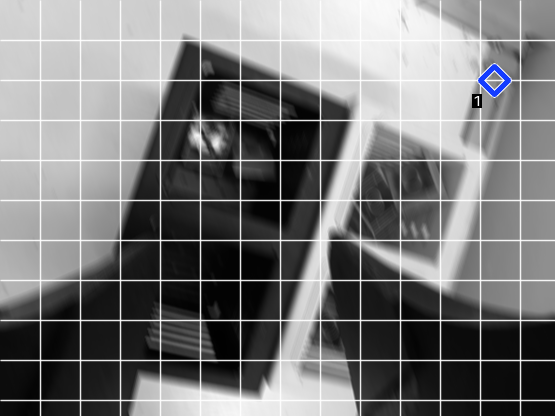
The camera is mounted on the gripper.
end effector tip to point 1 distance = 43.4 cm
